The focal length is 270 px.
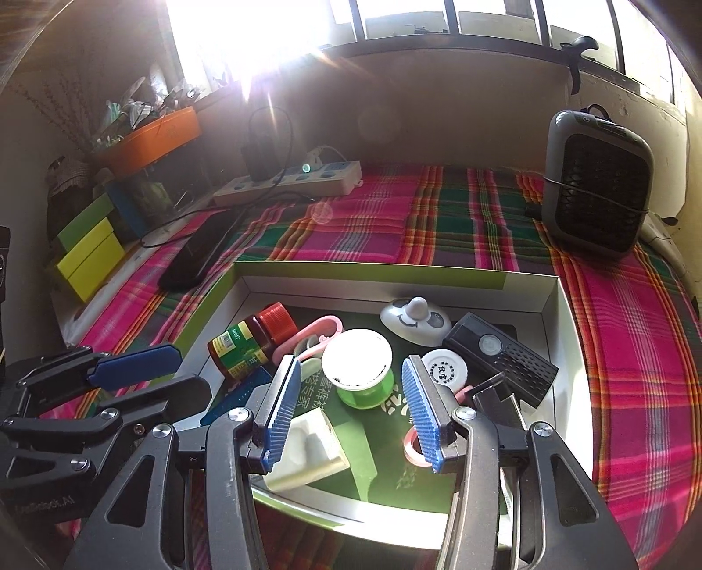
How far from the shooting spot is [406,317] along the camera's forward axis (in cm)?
14.9

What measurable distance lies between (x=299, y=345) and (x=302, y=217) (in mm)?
192

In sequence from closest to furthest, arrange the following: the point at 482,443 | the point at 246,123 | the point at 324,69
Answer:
the point at 482,443 < the point at 324,69 < the point at 246,123

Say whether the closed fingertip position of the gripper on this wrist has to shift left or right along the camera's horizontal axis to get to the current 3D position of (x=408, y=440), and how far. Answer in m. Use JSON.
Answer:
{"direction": "right", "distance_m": 0.026}

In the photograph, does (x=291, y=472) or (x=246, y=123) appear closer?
(x=291, y=472)

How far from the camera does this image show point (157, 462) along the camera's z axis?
5.0cm

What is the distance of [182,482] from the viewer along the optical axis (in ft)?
0.175

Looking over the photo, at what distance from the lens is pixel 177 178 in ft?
1.465

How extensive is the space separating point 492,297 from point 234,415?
0.155m

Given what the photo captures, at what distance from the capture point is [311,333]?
160 mm

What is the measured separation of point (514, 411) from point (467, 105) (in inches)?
15.04

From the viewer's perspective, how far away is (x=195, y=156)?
46.7cm

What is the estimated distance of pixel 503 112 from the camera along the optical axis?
270 millimetres

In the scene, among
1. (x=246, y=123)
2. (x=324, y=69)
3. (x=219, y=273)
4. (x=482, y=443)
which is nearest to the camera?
(x=482, y=443)

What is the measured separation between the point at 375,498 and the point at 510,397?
0.079 m

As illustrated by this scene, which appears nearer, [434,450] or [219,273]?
[434,450]

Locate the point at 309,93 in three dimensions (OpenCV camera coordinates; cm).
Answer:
(-6.4, -32.6, 34.8)

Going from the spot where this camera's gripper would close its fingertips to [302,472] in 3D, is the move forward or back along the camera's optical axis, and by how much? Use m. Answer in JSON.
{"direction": "back", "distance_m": 0.029}

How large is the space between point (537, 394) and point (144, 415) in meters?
0.168

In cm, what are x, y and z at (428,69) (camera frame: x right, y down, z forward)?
(11.0, -31.3, 26.7)

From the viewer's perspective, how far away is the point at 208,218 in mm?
364

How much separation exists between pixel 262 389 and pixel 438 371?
84 millimetres

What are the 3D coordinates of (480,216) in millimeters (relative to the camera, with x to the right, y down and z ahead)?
(139, -83, 255)

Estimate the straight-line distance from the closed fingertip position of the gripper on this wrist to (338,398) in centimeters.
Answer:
2.8

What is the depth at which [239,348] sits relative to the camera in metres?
0.148

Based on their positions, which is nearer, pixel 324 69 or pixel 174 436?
pixel 174 436

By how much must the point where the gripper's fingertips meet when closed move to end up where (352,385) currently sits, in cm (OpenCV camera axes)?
(0.1, 0.5, -1.1)
